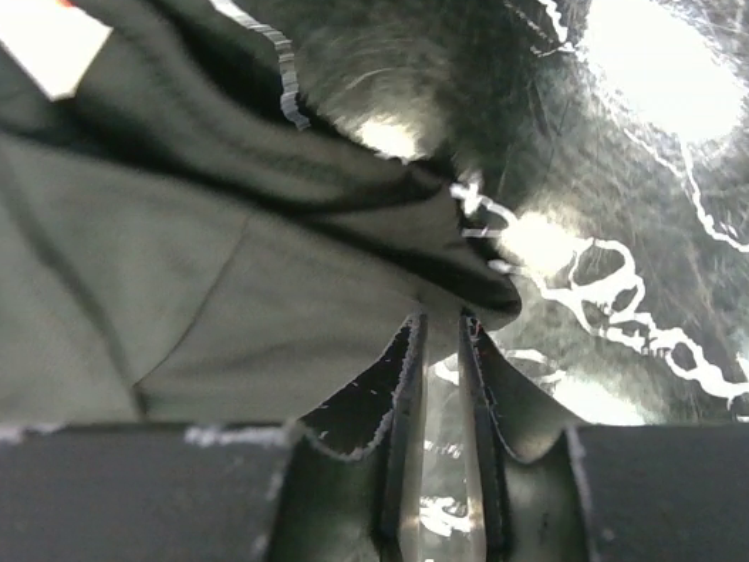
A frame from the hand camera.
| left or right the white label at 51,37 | left |
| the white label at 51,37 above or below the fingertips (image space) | above |
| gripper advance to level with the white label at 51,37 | 0.04 m |
